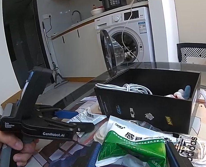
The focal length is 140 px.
<question>Checking: how far is point column 90, row 30 from the black box at column 148, row 111? [cm]</question>
<answer>about 164.1 centimeters</answer>
<question>I need to know: is the black box at column 148, row 111 over 50 centimeters from the camera?</question>
<answer>no</answer>
<question>Check which of point column 140, row 74 and point column 70, row 52 is farther from the camera.</question>
<answer>point column 70, row 52</answer>
<question>Give the depth of point column 90, row 30 relative to the camera. [cm]</question>
<answer>about 165.1 centimeters</answer>
<question>What's the depth to point column 77, row 17? [cm]</question>
<answer>about 234.2 centimeters</answer>
